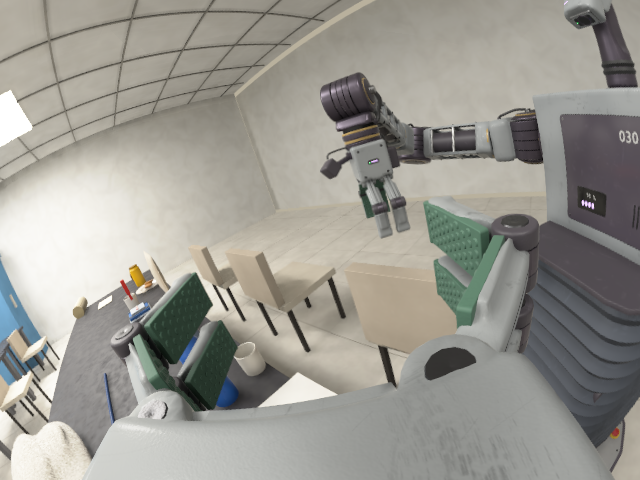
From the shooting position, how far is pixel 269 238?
483.5 cm

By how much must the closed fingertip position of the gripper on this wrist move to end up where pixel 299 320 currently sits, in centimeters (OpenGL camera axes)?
(-17.0, -64.7, -204.8)

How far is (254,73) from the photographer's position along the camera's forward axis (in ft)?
16.584

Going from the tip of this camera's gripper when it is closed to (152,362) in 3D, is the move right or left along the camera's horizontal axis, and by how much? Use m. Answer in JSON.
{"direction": "left", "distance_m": 0.046}

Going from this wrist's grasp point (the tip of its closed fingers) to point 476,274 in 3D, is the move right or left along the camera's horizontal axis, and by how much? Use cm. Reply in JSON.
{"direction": "right", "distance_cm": 3.6}

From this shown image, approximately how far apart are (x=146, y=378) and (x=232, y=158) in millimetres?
6686

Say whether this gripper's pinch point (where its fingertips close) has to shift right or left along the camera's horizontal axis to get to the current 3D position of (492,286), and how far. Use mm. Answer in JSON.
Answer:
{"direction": "right", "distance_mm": 36}

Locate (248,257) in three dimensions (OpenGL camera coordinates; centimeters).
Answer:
(-41.7, -10.2, -153.9)

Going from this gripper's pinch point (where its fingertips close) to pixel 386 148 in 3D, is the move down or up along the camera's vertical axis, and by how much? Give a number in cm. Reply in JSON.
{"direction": "up", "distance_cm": 16.5}

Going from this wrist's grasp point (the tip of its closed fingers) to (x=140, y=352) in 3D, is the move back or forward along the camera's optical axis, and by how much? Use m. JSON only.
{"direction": "back", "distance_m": 0.062}

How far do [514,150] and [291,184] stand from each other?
613.0 cm

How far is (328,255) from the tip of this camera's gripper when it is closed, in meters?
3.136

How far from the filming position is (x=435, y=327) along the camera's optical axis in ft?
2.624

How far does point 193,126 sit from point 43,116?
11.576ft

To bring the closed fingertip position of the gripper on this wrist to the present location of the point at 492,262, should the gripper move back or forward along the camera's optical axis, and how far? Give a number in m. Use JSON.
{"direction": "back", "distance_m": 0.072}

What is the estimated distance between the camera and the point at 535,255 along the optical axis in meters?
0.062

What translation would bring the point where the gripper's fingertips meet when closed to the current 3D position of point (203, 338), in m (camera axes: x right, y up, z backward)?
(-0.057, -0.027, 0.008)

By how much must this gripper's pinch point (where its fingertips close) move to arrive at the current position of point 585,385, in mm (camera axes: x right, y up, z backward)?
(424, -211, -107)

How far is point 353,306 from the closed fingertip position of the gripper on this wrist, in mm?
2078

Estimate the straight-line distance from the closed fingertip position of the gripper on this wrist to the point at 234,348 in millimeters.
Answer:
60
